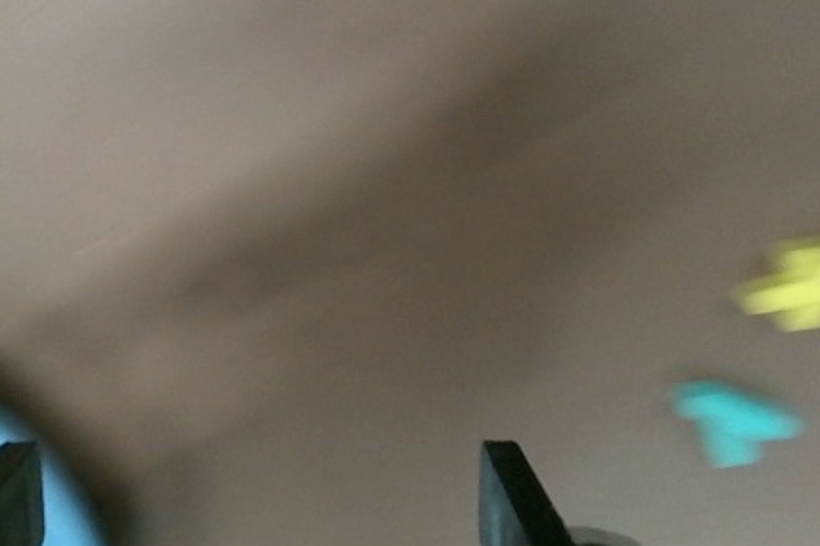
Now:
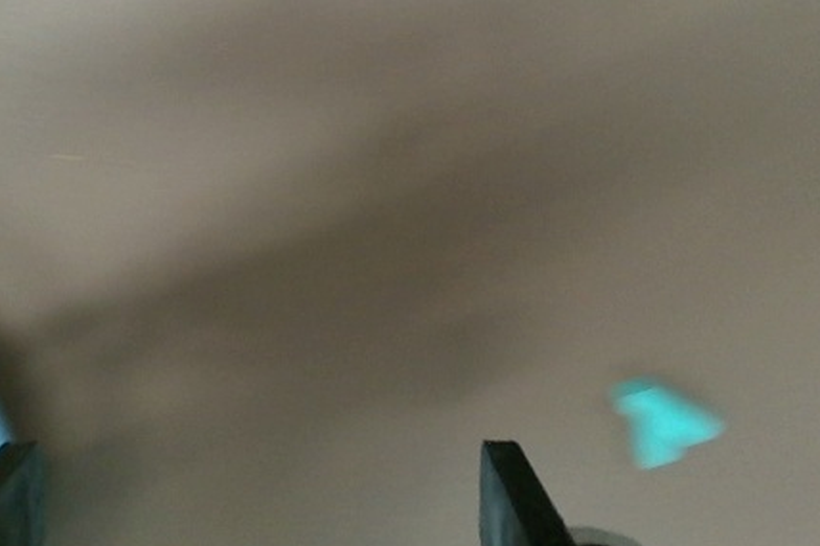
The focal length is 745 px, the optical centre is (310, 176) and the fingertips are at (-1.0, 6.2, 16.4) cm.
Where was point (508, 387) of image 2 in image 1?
[565, 386]
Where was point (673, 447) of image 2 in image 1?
[750, 446]
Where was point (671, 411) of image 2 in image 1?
[742, 411]
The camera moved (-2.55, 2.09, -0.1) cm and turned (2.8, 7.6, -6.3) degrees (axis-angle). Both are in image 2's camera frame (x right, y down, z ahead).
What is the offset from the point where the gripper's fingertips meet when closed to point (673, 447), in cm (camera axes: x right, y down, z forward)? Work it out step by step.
Match in image 1: (750, 446)
Lens distortion: small
Corrected for the turn = (750, 446) rotated by (-2.8, -7.6, 6.3) degrees = (601, 509)
Parallax in x = 601 - 673 = -72 px
Pixels from centre = 601 - 310 = 291 px
Depth = (focal length * move right - pixels from centre * move ahead) / parallax = (745 * (-2.55) - 291 * (-0.1)) / (-72) = (-1899.75 - (-29.1)) / (-72) = -1870.65 / (-72) = 26.0 cm
Right of the camera = (x - centre x) * depth / focal length = (673 - 310) * 26.0 / 745 = 12.7 cm
Down from the camera = (y - centre y) * depth / focal length = (447 - 176) * 26.0 / 745 = 9.5 cm
From the fingertips = (right, down, depth) - fingertips = (12.7, 9.5, 26.0) - (-1.0, 6.2, 16.4) = (13.7, 3.3, 9.6) cm
If I closed now, would that point be between the fingertips? no
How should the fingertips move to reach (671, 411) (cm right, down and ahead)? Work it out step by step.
Match in image 1: (742, 411)
Lens distortion: small
Corrected for the turn = (742, 411) rotated by (-2.8, -7.6, 6.3) degrees = (597, 475)
Parallax in x = 597 - 671 = -74 px
Pixels from centre = 597 - 310 = 287 px
Depth = (focal length * move right - pixels from centre * move ahead) / parallax = (745 * (-2.55) - 287 * (-0.1)) / (-74) = (-1899.75 - (-28.7)) / (-74) = -1871.05 / (-74) = 25.3 cm
Right of the camera ≈ 12.4 cm
Down from the camera ≈ 8.1 cm
From the fingertips = (right, down, depth) - fingertips = (12.4, 8.1, 25.3) - (-1.0, 6.2, 16.4) = (13.4, 1.9, 8.9) cm
If I closed now, would that point be between the fingertips? no
